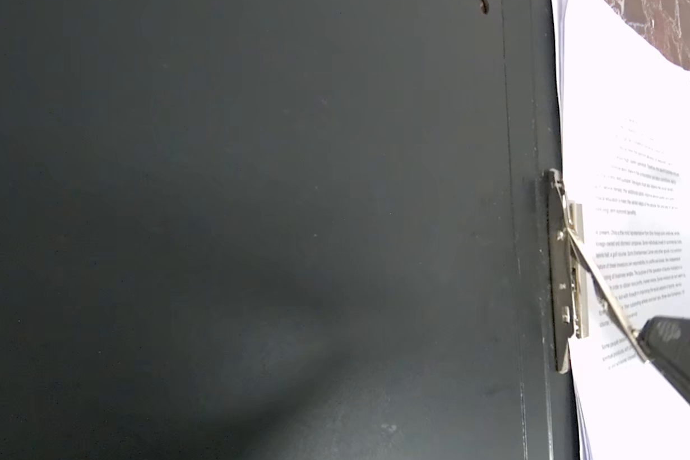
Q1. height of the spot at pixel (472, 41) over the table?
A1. It's 0.0 centimeters up.

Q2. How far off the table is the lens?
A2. It's 10.7 centimeters up.

